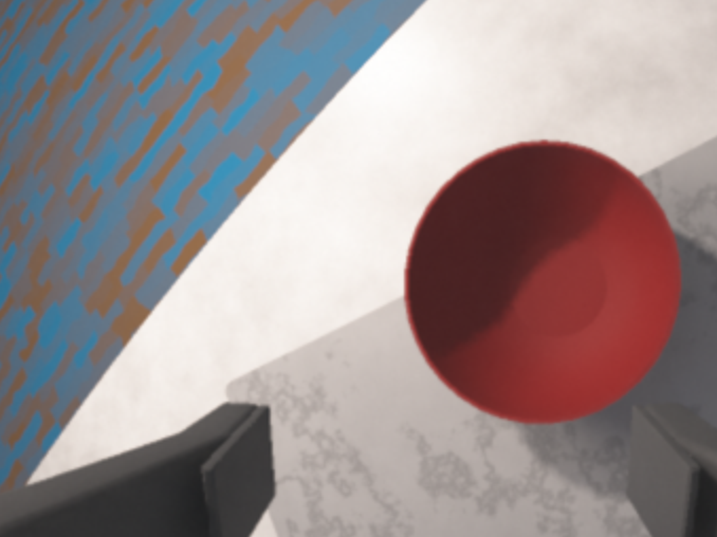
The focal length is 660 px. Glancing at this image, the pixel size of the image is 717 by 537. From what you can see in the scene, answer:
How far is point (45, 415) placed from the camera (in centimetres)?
180.0

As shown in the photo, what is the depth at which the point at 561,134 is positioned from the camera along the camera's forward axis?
468 mm

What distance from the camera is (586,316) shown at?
1.457ft

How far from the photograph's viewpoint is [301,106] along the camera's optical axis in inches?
57.10

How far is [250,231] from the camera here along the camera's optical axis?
59.4cm

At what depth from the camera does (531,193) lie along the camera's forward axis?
1.478 ft

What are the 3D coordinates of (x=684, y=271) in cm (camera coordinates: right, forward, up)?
(22.3, 41.7, -0.3)

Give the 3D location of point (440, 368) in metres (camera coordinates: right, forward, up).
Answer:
(0.053, 0.424, -0.065)

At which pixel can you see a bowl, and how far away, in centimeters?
(542, 282), 46.1 centimeters

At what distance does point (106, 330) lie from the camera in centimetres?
168.6

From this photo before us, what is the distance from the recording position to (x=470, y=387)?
16.73 inches
